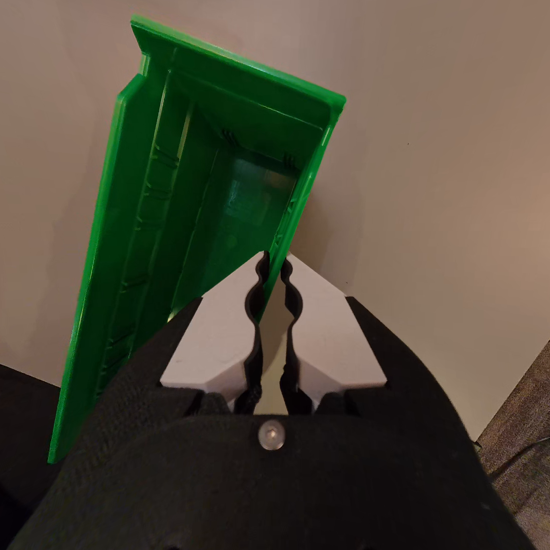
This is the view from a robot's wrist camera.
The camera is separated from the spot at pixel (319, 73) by 7.6in.
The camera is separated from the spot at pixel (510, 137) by 7.5in.
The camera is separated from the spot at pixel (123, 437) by 2.0in.
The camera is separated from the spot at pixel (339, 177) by 8.1in.
